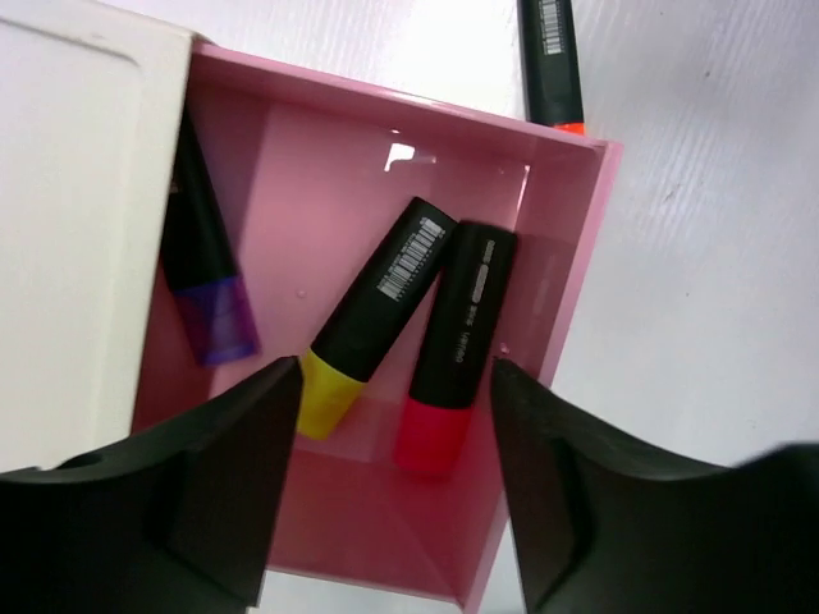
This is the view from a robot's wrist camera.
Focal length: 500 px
In relation to the orange highlighter at pixel x=547, y=22, is the yellow highlighter at pixel x=374, y=312 right or left in the image?
=> left
Lateral avoidance of the pink drawer at pixel x=316, y=156: which direction should the gripper move?
=> right
On the screen, which way vertically is the pink drawer at pixel x=316, y=156 from the yellow highlighter at pixel x=374, y=312? Up or down?
=> up
Vertical direction only, in the image: which way is the yellow highlighter at pixel x=374, y=312 from the orange highlighter at pixel x=547, y=22, up or down?
=> down
